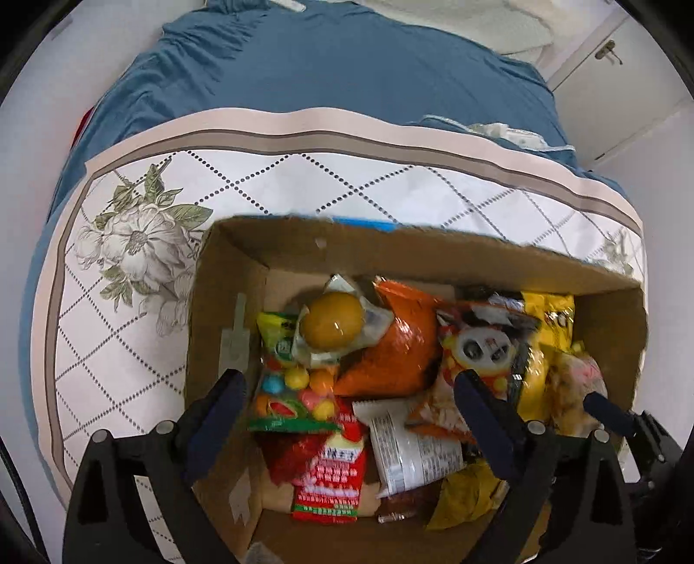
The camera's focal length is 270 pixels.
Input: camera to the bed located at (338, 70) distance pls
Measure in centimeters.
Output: About 48 centimeters from the camera.
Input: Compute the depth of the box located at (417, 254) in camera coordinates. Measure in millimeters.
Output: The camera is 140 millimeters from the box located at (417, 254).
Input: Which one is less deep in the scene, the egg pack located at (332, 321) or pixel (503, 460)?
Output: It looks like pixel (503, 460) is nearer.
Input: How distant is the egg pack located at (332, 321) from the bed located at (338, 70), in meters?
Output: The distance is about 0.65 meters.
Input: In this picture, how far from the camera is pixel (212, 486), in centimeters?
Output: Around 11 centimeters.
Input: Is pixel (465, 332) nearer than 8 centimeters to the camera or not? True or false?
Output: false
